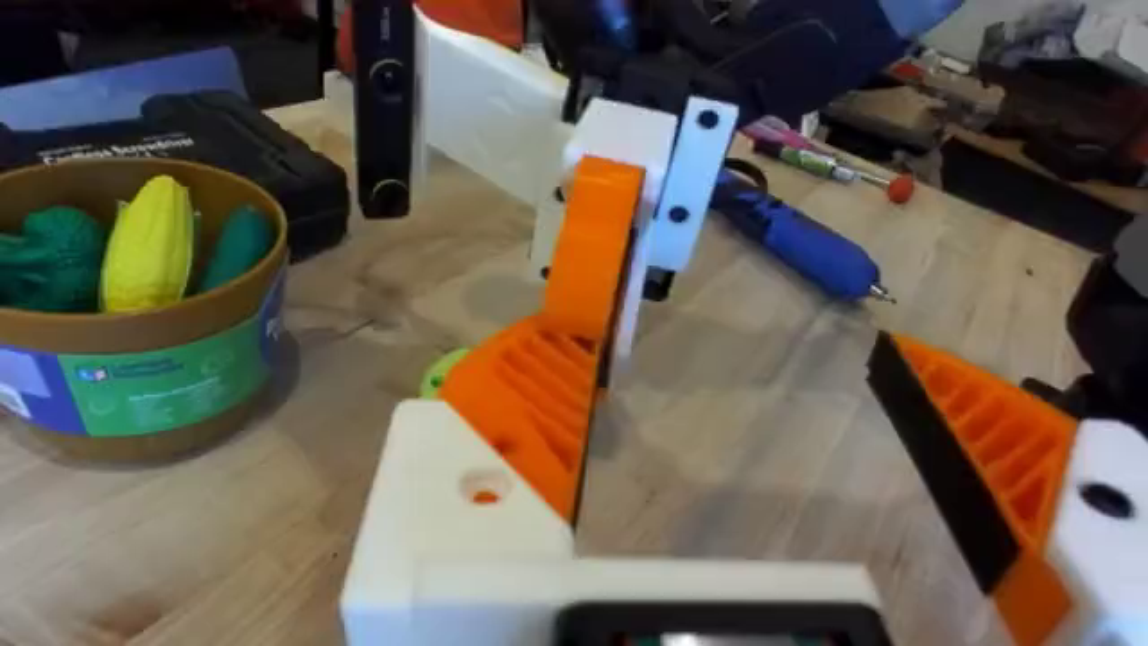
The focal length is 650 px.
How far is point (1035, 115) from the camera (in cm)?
164.7
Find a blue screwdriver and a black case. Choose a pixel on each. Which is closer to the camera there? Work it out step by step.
Blue screwdriver: pixel (811, 248), depth ≈ 56.5 cm
Black case: pixel (205, 126), depth ≈ 46.2 cm
Compare the depths: 46.2 < 56.5
Closer to the camera: black case
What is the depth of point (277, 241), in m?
0.32
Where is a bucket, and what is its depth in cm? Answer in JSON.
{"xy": [133, 384], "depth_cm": 27.2}
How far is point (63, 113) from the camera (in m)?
1.25
